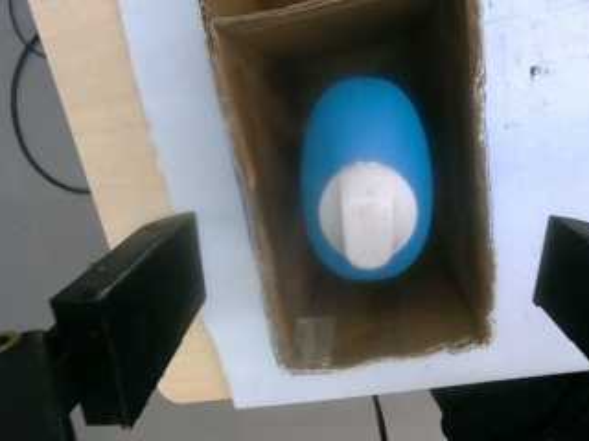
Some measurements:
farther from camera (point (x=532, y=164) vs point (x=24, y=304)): point (x=24, y=304)
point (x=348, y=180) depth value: 12.8 cm
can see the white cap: true
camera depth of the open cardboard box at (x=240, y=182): 16.9 cm
